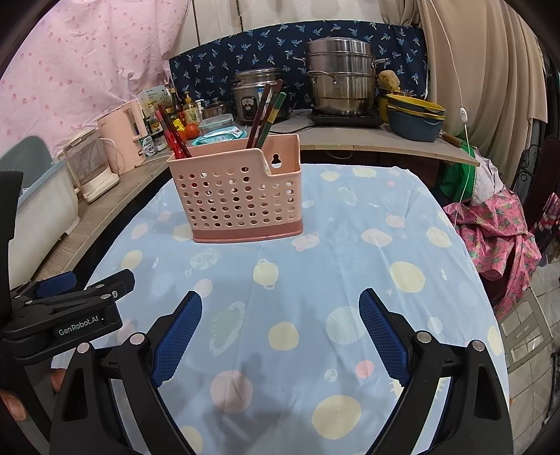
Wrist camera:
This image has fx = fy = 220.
Which one is more distant from the lens: the point at (173, 328) or the point at (309, 139)?
Answer:
The point at (309, 139) sits farther back.
How far would I have to move to get from the point at (245, 121) to the point at (316, 274) in a straight line? Roughly is fine.
Answer:
Straight line: 83 cm.
Please report the distance between the lens and the point at (312, 323). Roughly is fine.
Answer:
Approximately 23 cm.
Determine whether the point at (328, 347) is positioned at a distance of less than 8 cm from the camera.
Answer:
No.
